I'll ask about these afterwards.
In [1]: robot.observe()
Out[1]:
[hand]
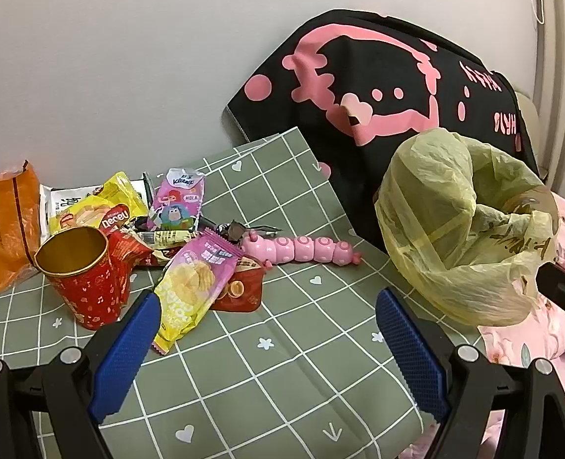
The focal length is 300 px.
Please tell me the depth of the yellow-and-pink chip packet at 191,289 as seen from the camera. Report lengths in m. 0.280
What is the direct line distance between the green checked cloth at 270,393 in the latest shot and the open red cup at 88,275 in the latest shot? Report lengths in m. 0.173
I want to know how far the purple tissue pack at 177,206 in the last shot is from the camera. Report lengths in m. 0.364
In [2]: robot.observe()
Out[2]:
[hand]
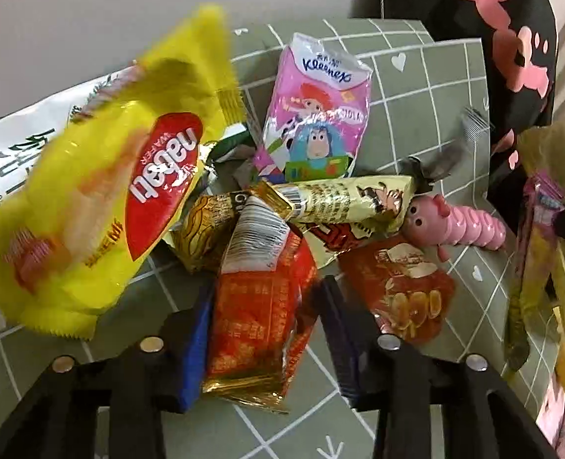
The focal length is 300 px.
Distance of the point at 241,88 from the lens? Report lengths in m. 0.175
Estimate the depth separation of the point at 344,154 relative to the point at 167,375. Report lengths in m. 0.107
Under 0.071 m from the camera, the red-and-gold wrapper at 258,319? No.
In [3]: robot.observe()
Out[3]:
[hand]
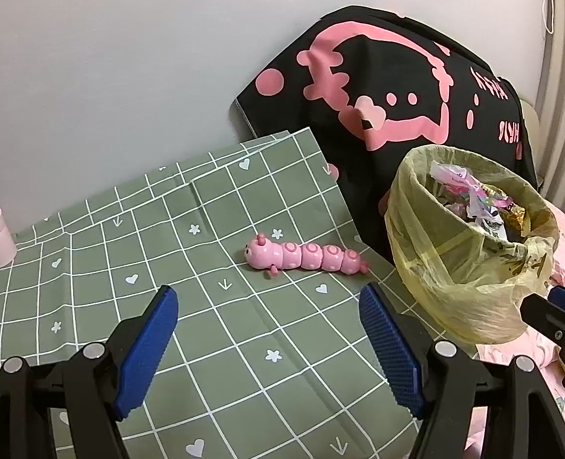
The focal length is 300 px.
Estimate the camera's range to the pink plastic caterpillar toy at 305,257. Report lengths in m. 0.348
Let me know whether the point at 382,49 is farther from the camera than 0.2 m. Yes.
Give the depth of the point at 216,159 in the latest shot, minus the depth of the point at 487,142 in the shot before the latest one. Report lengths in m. 0.162
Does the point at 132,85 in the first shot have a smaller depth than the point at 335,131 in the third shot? Yes.
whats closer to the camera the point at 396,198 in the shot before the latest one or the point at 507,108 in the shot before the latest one point at 396,198 in the shot before the latest one
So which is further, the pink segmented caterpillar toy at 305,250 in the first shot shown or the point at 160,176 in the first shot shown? point at 160,176 in the first shot shown
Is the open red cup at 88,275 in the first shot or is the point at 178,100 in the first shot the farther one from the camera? point at 178,100 in the first shot
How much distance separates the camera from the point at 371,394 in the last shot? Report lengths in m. 0.227
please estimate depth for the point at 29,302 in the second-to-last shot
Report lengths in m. 0.077
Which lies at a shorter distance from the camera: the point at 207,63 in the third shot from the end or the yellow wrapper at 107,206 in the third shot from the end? yellow wrapper at 107,206 in the third shot from the end
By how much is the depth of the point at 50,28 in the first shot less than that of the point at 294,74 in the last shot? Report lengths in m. 0.166
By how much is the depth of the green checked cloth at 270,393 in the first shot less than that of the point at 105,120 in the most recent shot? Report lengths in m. 0.114
